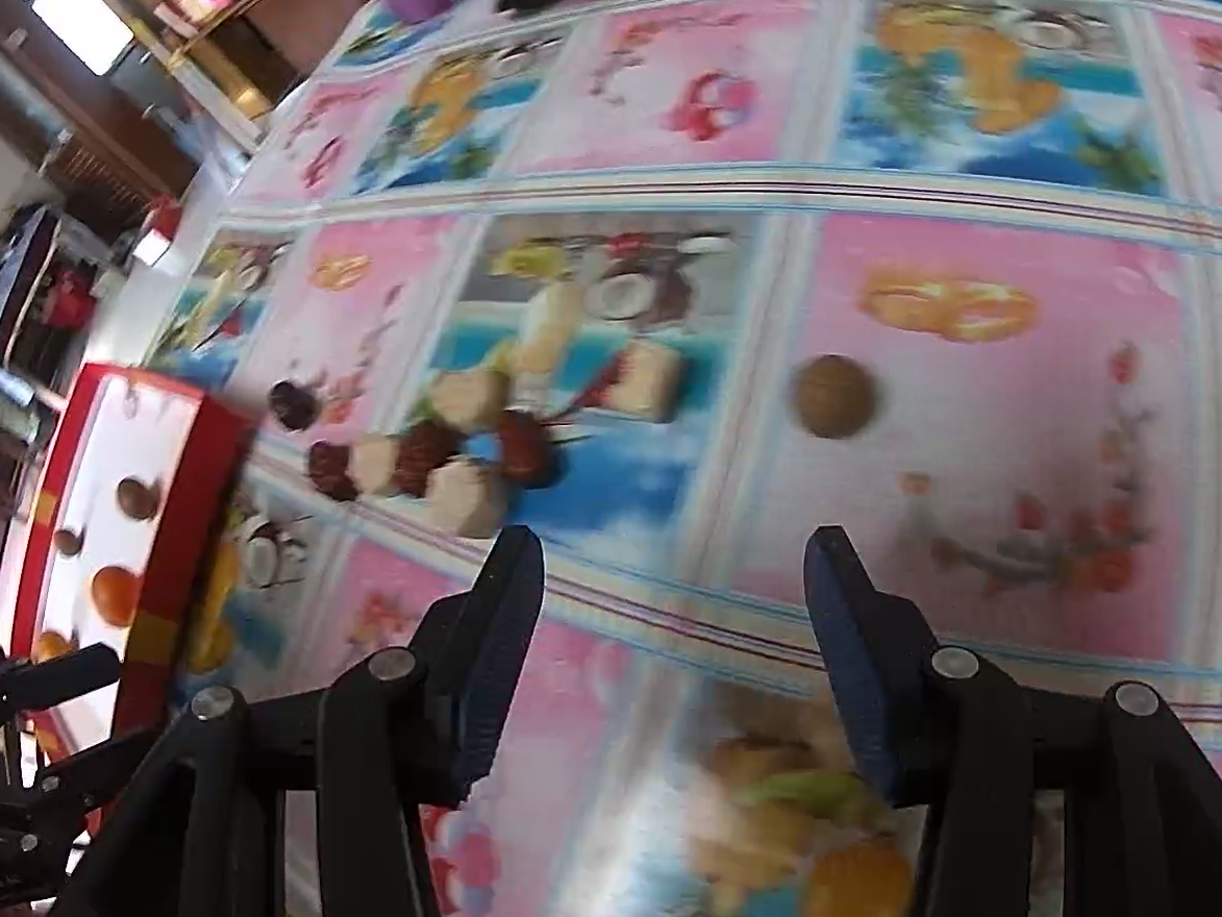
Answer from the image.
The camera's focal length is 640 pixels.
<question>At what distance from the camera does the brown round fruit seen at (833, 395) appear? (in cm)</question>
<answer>The camera is 16.3 cm from the brown round fruit seen at (833, 395).</answer>
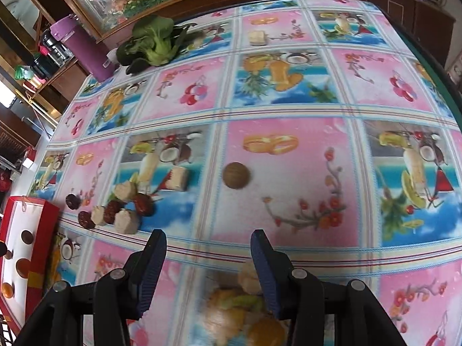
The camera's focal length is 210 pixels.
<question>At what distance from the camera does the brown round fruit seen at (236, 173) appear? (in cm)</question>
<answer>The camera is 16.9 cm from the brown round fruit seen at (236, 173).</answer>
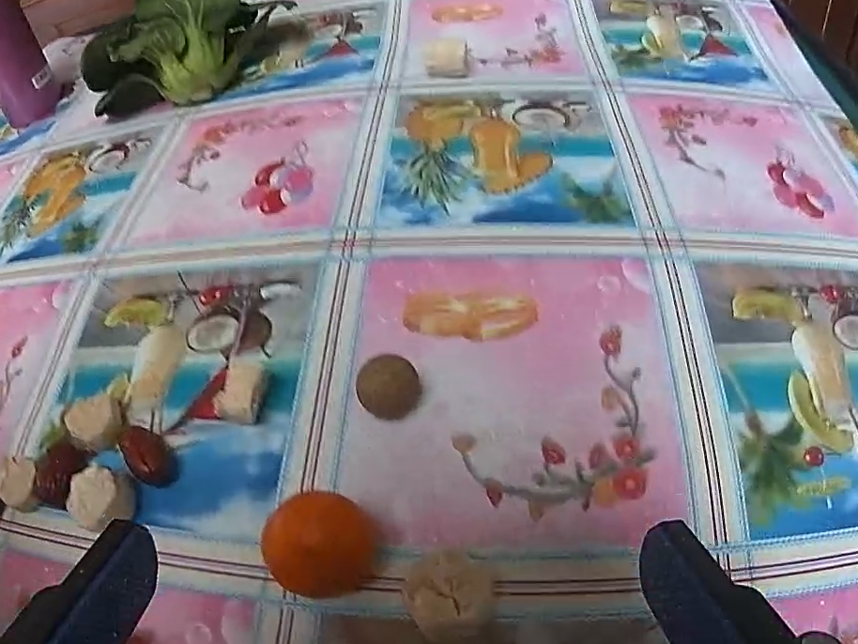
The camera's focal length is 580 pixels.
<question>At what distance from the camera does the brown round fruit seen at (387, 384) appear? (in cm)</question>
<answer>The camera is 20.0 cm from the brown round fruit seen at (387, 384).</answer>
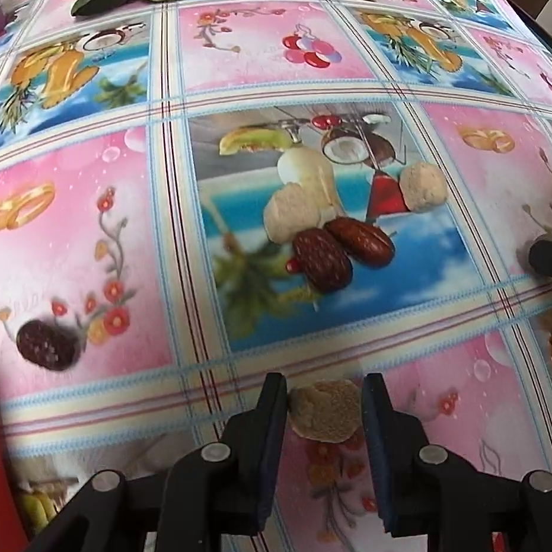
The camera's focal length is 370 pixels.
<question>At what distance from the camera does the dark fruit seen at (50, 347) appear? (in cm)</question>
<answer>The camera is 10.8 cm from the dark fruit seen at (50, 347).</answer>
